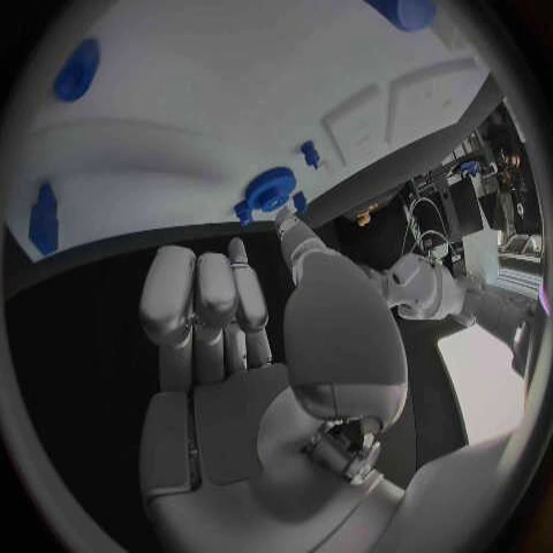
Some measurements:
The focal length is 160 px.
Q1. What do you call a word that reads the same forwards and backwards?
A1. A word that reads the same in both directions is called a palindrome.

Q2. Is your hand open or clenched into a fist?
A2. Your hand is open, with its fingers extended.

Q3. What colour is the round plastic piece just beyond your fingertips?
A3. The round plastic piece is blue.

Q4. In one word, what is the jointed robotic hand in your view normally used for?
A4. Grasping

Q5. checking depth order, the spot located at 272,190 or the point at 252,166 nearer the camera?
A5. Closer: the point at 252,166

